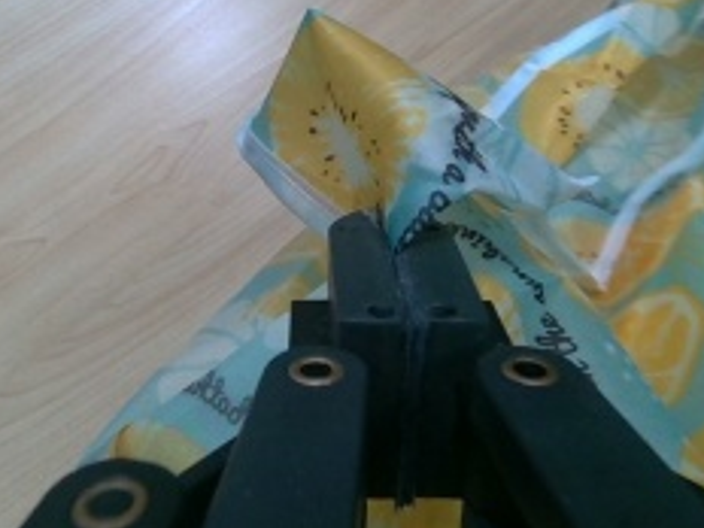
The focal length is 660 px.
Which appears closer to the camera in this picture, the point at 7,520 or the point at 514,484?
the point at 514,484

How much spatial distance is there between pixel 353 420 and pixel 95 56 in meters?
0.350

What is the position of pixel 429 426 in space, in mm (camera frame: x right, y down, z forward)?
(10, 20, 85)

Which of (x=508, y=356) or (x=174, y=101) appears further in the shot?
(x=174, y=101)

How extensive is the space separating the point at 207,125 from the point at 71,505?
0.294m

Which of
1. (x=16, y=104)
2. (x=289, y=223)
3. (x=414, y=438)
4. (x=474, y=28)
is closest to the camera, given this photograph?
(x=414, y=438)

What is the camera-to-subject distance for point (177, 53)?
35.8cm

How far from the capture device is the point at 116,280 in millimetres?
284

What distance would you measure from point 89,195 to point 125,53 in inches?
3.94

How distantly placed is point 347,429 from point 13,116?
1.096 feet

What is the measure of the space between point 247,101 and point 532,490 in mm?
307

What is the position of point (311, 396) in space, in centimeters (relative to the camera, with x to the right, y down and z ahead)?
(-0.4, 1.4, 6.9)

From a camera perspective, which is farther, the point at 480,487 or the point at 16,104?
the point at 16,104

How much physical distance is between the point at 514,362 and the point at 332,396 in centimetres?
2.1

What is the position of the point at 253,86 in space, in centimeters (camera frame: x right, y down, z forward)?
(-5.3, -9.6, 34.6)

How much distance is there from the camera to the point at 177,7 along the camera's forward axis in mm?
379

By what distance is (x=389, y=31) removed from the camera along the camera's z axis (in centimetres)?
37.0

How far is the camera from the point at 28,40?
0.362 metres

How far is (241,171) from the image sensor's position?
12.45 inches

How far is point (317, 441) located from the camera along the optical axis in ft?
0.205

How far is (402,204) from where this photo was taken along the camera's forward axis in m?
0.107

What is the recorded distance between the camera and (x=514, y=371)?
76mm

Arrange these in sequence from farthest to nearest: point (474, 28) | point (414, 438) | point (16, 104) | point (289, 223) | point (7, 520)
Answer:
point (474, 28) → point (16, 104) → point (289, 223) → point (7, 520) → point (414, 438)
